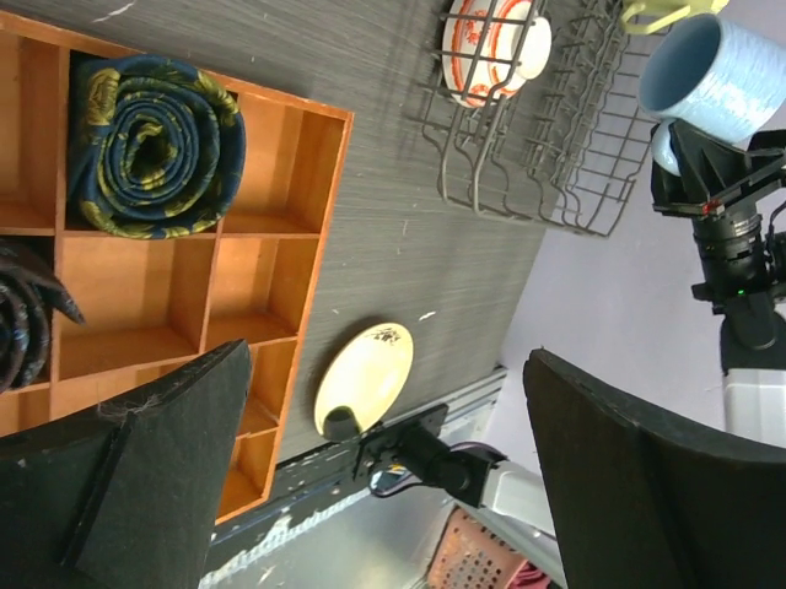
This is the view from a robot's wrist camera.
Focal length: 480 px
**Question:** Should an alarm that triggers when the light blue cup is right of the gripper in the camera view stay silent?
**Answer:** no

**Question:** Suppose someone nudged the light blue cup closer to the gripper. In the camera's view, would it shift right or left?
**Answer:** left

**Question:** Drag the orange-brown wooden compartment tray seen at [160, 301] horizontally toward the nearest side edge of the frame. Which of its sides is at the back, left or right?
**Answer:** right

